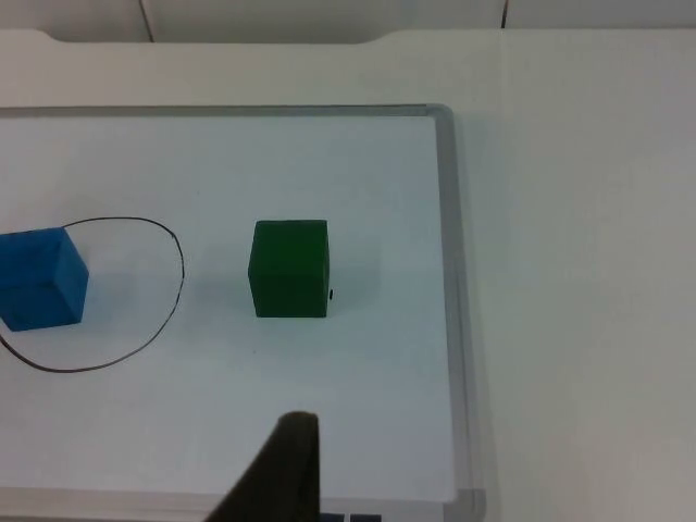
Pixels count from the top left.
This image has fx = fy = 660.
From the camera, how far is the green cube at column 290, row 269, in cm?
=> Somewhere near 42.2 cm.
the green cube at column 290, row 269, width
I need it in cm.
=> It measures about 5.2 cm.
